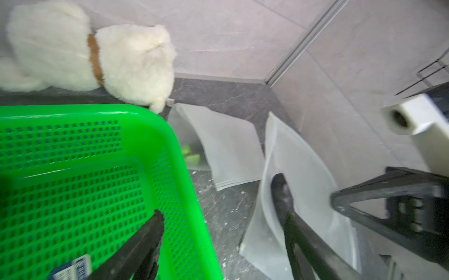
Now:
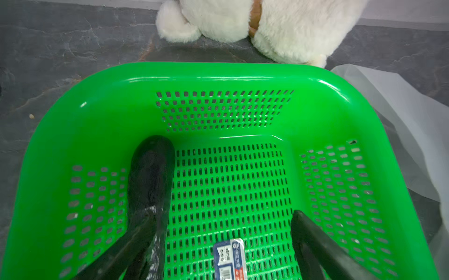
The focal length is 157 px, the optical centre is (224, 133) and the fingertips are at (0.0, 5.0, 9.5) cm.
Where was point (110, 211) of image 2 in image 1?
out of view
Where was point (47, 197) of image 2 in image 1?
out of view
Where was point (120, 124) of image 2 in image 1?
out of view
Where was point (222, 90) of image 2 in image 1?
[42, 124]
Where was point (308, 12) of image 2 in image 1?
[134, 72]
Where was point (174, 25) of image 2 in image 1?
[11, 78]
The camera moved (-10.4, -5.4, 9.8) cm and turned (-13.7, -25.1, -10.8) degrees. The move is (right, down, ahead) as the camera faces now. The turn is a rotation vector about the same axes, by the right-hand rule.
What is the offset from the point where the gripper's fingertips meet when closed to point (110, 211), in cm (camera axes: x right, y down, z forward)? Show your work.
Same point in image 1: out of view, so can't triangulate
Depth by eye ≈ 13.5 cm
Right of the camera ≈ -9.8 cm
Down from the camera ≈ 6.3 cm
From the fingertips = (right, down, depth) − fingertips = (-9.8, 6.3, 13.5) − (0.0, 5.0, 9.5) = (-9.8, 1.3, 4.0) cm
Between the fingers? no
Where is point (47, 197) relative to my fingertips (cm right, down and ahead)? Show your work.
Same point in image 1: out of view, so can't triangulate
Depth by eye ≈ 9.3 cm
Right of the camera ≈ -10.4 cm
Down from the camera ≈ 3.5 cm
From the fingertips = (right, down, depth) − fingertips = (-10.4, 3.5, 9.3) − (0.0, 5.0, 9.5) = (-10.4, -1.5, -0.2) cm
Between the fingers? no
